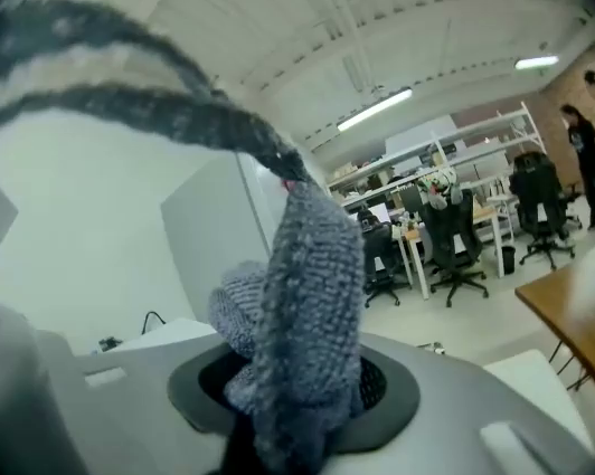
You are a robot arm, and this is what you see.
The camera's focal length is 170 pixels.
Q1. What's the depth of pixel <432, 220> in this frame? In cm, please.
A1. approx. 120.1 centimeters

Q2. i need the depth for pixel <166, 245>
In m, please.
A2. approx. 0.728 meters

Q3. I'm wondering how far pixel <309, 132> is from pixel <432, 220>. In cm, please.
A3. approx. 241.5 centimeters

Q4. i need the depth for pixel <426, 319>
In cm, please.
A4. approx. 117.4 centimeters

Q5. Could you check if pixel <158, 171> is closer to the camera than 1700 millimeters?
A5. yep

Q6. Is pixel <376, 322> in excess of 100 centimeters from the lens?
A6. yep

